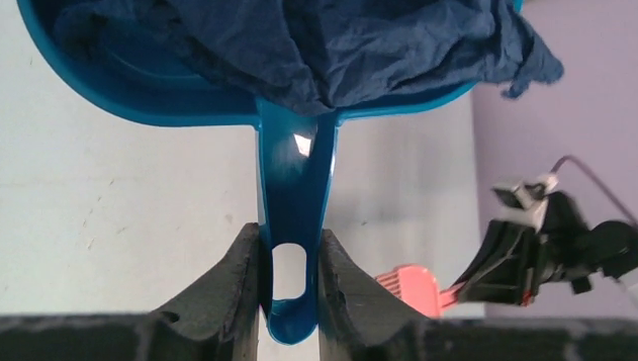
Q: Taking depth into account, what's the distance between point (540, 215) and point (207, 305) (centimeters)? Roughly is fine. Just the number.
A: 58
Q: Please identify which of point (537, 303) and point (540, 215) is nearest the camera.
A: point (540, 215)
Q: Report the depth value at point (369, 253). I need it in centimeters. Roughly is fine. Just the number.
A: 67
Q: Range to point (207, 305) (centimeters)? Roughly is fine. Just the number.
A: 8
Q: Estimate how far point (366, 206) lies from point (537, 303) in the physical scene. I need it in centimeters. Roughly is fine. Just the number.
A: 46
